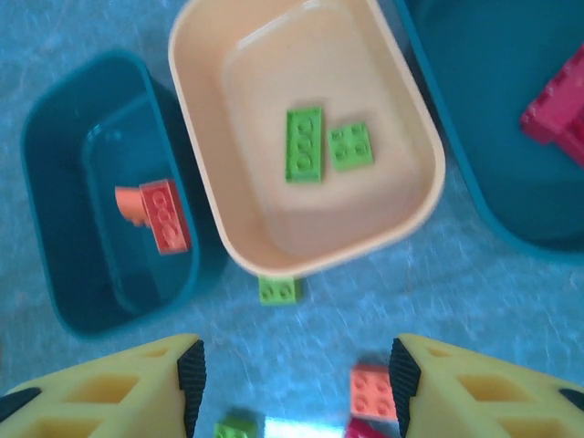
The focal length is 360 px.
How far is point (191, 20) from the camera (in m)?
0.300
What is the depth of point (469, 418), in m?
0.055
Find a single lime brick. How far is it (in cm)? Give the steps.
Pixel: (278, 289)
Edges: (259, 291), (296, 291)
Apparent size = 296 - 259 = 37 px
Real size ~ 3.1 cm
Depth = focal length * real size / apparent size = 360 * 3.1 / 37 = 30.2 cm
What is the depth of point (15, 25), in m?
0.476
